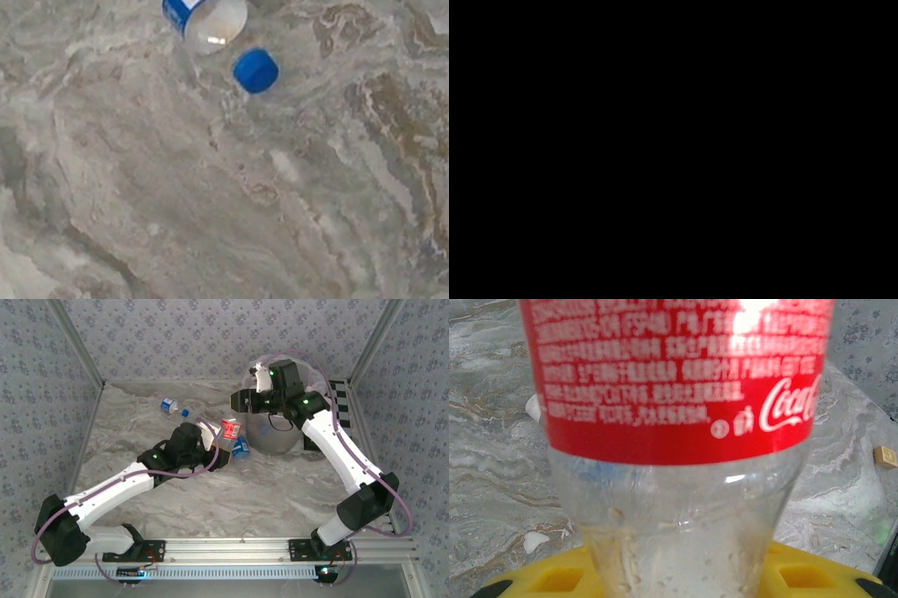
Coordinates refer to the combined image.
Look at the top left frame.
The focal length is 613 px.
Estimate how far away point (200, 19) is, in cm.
47.7
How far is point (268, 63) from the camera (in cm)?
44.9
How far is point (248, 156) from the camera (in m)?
0.467
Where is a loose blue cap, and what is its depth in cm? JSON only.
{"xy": [256, 72], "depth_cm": 44.8}
